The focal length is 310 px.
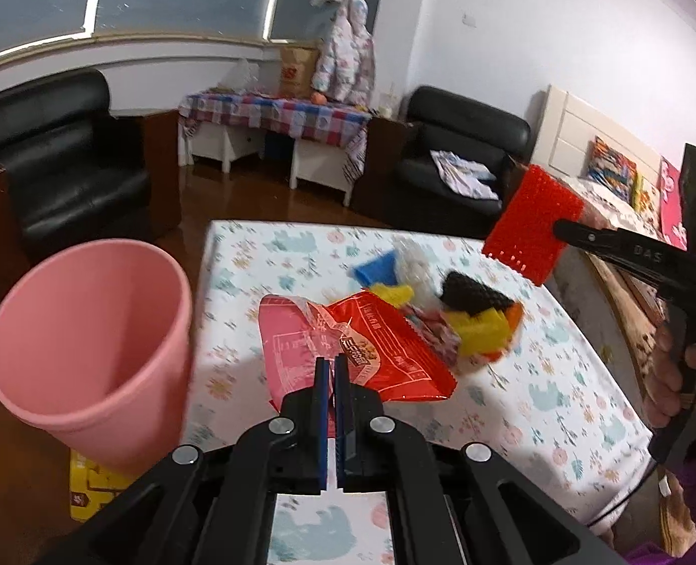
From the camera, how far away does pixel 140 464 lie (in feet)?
0.732

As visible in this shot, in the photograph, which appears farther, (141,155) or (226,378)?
(141,155)

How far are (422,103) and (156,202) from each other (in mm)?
1607

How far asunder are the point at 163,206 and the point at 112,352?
3.159ft

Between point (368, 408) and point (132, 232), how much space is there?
1.224 m

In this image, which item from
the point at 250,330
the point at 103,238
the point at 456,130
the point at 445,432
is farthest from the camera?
the point at 456,130

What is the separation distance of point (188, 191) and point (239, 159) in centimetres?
61.0

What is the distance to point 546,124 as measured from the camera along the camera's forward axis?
4.771 ft

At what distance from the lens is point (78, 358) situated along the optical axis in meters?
0.270

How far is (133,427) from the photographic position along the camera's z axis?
6.92 inches

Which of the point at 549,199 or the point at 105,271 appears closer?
the point at 549,199

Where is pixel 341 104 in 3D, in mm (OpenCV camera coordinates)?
(-25, -1101, 1691)

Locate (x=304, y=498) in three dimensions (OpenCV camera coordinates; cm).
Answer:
(-2.7, 14.2, 16.6)

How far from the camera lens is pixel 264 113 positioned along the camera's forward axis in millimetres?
1528

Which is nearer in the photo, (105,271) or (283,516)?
(283,516)

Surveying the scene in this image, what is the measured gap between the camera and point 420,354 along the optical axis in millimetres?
152

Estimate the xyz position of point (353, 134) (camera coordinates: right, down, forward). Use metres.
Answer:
(0.037, -0.756, 1.452)

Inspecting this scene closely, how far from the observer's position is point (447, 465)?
0.069 metres

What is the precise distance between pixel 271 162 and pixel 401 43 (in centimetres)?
128.9

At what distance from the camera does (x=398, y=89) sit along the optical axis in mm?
1741

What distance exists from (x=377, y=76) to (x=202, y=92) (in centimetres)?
121.4

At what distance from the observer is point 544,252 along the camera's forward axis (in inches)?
8.57

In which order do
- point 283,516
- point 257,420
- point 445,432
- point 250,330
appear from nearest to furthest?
point 283,516
point 257,420
point 445,432
point 250,330
